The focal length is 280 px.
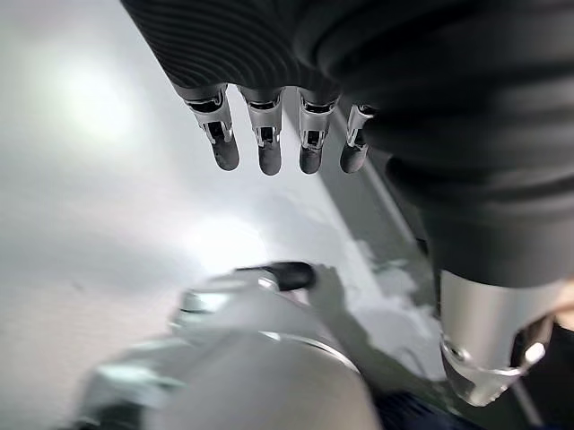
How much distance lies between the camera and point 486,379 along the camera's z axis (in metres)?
0.089

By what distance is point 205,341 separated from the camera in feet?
0.500

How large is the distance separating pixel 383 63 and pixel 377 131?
0.049 feet

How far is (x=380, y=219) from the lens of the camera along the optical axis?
714 millimetres

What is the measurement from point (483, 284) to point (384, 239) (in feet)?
2.180

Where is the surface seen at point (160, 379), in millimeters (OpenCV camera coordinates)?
(-54, 60, 115)

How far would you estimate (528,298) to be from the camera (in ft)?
0.212

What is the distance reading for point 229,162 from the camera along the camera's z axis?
6.57 inches

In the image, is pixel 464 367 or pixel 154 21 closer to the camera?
pixel 154 21

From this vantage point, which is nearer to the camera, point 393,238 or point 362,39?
point 362,39

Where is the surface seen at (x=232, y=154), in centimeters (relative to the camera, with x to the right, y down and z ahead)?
(-3.6, -4.6, 16.7)

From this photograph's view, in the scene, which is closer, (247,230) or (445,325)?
(445,325)

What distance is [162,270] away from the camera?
25.65 inches

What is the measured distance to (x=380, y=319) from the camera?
668 mm

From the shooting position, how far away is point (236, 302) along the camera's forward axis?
0.219 m

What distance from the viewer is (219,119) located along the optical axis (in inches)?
5.43

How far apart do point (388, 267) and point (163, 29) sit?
694mm

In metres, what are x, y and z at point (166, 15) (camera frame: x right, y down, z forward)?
(-0.028, -0.048, 0.062)

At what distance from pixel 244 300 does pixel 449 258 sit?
182 millimetres

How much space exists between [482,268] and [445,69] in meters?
0.044

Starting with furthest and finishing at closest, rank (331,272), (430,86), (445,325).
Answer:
(331,272) > (445,325) > (430,86)

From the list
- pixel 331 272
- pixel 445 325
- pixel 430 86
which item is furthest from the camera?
pixel 331 272

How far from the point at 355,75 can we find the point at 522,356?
0.086 metres
